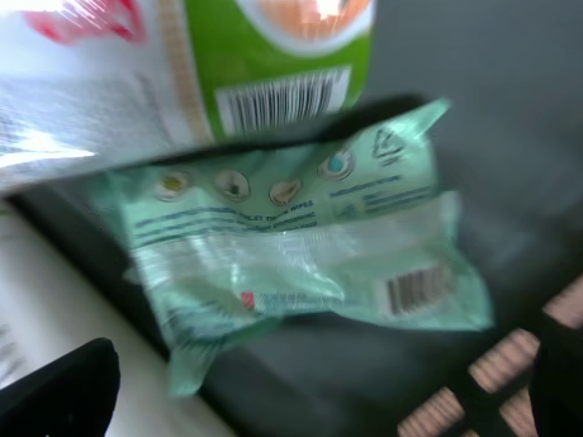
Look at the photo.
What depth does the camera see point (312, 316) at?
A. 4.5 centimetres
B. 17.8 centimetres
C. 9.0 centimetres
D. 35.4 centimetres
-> B
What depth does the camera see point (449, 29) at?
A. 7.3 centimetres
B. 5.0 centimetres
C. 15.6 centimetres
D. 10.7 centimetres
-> C
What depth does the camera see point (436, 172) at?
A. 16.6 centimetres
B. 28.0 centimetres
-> A
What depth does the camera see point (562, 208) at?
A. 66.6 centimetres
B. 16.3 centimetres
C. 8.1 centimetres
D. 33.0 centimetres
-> B
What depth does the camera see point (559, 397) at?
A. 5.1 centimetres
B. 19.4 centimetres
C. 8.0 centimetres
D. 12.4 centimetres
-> C
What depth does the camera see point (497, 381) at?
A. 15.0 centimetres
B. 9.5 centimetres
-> A
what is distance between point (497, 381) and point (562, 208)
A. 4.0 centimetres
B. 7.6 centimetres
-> B
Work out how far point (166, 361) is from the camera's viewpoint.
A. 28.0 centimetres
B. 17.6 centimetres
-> B
